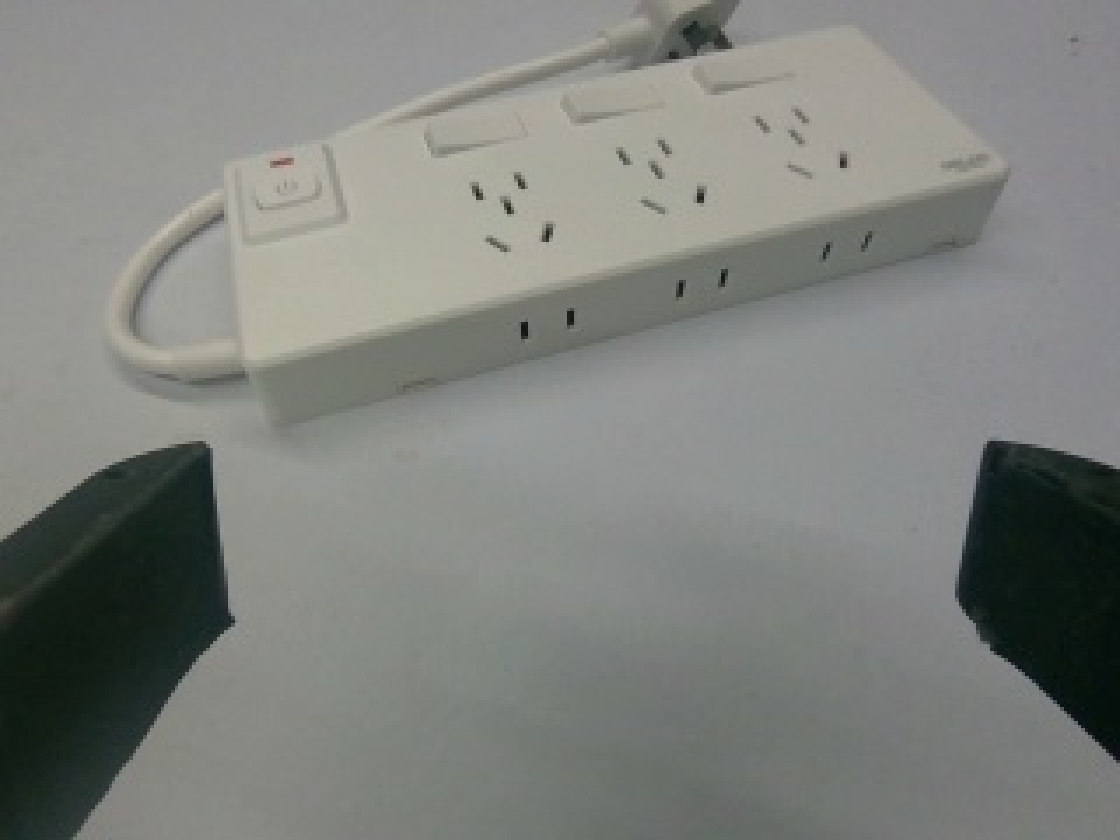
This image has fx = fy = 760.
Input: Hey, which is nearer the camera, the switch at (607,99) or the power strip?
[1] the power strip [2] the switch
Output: 1
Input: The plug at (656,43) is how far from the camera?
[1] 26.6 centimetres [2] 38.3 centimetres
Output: 1
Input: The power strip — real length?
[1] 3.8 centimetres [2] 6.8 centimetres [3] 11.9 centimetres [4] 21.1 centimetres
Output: 4
